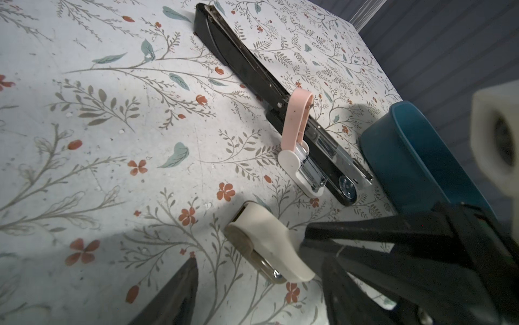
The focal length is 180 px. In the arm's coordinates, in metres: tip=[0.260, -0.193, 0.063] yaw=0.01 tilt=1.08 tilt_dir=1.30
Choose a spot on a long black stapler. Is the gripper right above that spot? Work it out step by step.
Long black stapler: pixel (246, 73)
Spot straight below the gripper: (224, 272)
Gap right in the image ≈ 0.000 m
Gap up in the image ≈ 0.190 m
Image right, in the arm's axes = (cos(yaw), sin(yaw)) = (cos(0.01), sin(0.01)) = (1.000, 0.010)
Image up, in the arm's axes = (-sin(yaw), cos(yaw)) = (-0.010, 1.000)
Move = gap right × image right + gap up × image up = 0.000 × (1.000, 0.010) + 0.190 × (-0.010, 1.000) = (-0.002, 0.190) m
New position = tip + move = (0.260, -0.193) + (-0.002, 0.190) = (0.258, -0.003) m
Length of the move = √((-0.002)² + 0.190²) = 0.190 m
Lined up (within 0.02 m)? 0.190 ≥ 0.02, so no
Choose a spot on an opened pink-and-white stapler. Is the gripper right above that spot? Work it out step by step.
Opened pink-and-white stapler: pixel (294, 132)
Spot straight below the gripper: (224, 272)
Gap right in the image ≈ 0.042 m
Gap up in the image ≈ 0.108 m
Image right, in the arm's axes = (cos(yaw), sin(yaw)) = (cos(0.01), sin(0.01)) = (1.000, 0.010)
Image up, in the arm's axes = (-sin(yaw), cos(yaw)) = (-0.010, 1.000)
Move = gap right × image right + gap up × image up = 0.042 × (1.000, 0.010) + 0.108 × (-0.010, 1.000) = (0.041, 0.108) m
New position = tip + move = (0.260, -0.193) + (0.041, 0.108) = (0.301, -0.085) m
Length of the move = √(0.041² + 0.108²) = 0.116 m
Lined up (within 0.02 m)? 0.116 ≥ 0.02, so no
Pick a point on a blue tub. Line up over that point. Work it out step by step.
Blue tub: pixel (415, 160)
Spot straight below the gripper: (224, 272)
Gap right in the image ≈ 0.225 m
Gap up in the image ≈ 0.119 m
Image right, in the arm's axes = (cos(yaw), sin(yaw)) = (cos(0.01), sin(0.01)) = (1.000, 0.010)
Image up, in the arm's axes = (-sin(yaw), cos(yaw)) = (-0.010, 1.000)
Move = gap right × image right + gap up × image up = 0.225 × (1.000, 0.010) + 0.119 × (-0.010, 1.000) = (0.224, 0.121) m
New position = tip + move = (0.260, -0.193) + (0.224, 0.121) = (0.484, -0.072) m
Length of the move = √(0.224² + 0.121²) = 0.255 m
Lined up before moving (within 0.02 m)? 0.255 ≥ 0.02, so no
